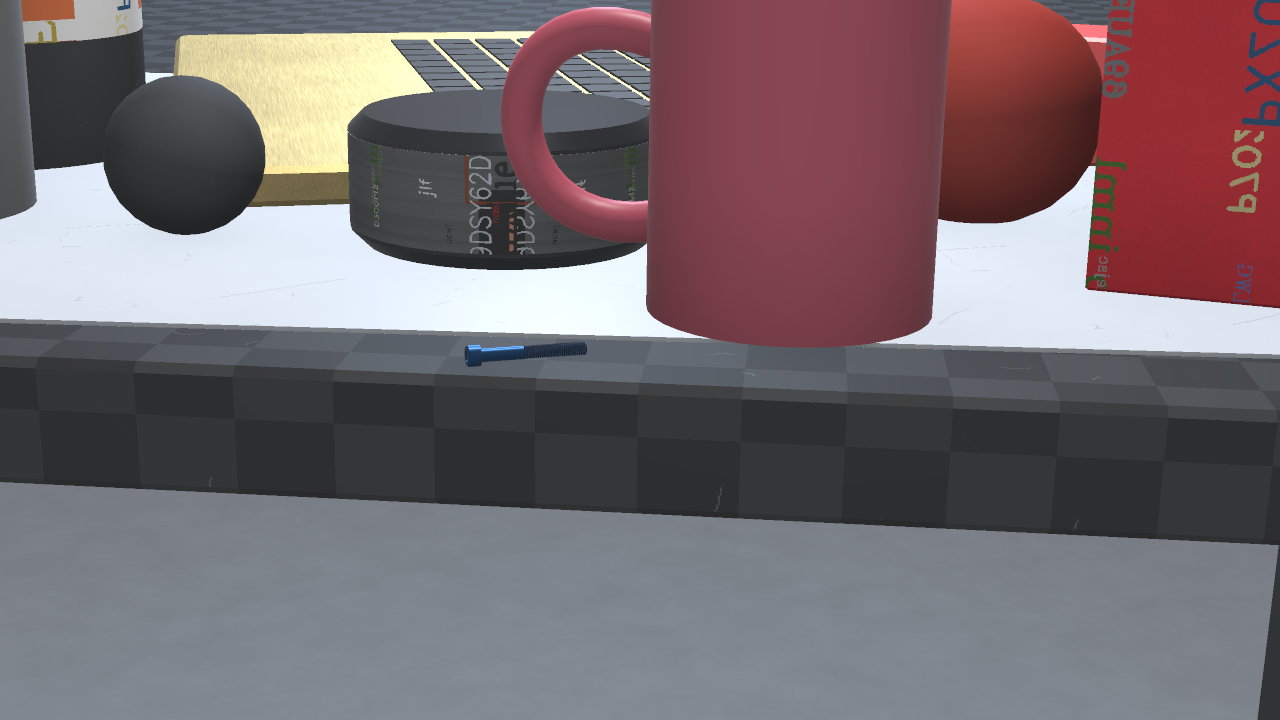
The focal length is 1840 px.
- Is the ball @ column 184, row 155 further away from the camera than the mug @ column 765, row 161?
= Yes.
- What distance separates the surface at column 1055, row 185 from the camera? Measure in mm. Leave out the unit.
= 509
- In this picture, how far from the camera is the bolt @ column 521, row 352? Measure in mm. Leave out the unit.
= 391
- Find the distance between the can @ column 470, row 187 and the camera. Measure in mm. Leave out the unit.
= 459
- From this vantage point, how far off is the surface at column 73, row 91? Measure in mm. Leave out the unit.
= 589
